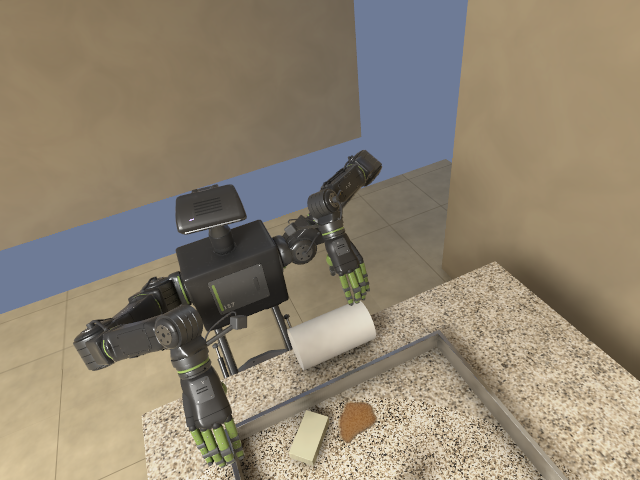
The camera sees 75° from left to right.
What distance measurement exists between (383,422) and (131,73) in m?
3.036

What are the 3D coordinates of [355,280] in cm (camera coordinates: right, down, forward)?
(8.7, 9.9, 101.8)

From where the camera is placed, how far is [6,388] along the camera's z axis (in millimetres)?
2333

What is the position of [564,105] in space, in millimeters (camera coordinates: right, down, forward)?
(852, -469, 1452)

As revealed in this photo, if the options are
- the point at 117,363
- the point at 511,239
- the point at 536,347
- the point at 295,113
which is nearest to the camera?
the point at 536,347

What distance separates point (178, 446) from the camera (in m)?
1.043

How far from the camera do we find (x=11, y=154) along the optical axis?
3.027 m

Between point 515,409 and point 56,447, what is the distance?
2120 mm

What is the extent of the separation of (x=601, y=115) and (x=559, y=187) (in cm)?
32.0

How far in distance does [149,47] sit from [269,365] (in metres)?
2.738

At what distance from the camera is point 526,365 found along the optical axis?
1102mm

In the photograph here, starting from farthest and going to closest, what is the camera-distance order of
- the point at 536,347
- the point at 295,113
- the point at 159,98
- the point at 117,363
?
the point at 295,113, the point at 159,98, the point at 117,363, the point at 536,347

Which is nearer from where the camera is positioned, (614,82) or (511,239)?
(614,82)

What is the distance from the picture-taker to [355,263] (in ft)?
3.348

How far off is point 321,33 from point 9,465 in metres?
3.476

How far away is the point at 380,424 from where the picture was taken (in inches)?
40.43

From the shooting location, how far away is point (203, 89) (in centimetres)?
331.2

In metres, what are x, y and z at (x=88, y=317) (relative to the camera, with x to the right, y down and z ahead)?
(-1.490, 0.499, 2.683)

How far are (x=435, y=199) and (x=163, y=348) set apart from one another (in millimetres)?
2782

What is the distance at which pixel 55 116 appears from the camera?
3006 mm

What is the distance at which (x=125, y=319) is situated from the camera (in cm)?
98.2

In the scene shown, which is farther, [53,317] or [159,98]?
[159,98]

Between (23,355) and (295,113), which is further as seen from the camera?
(295,113)
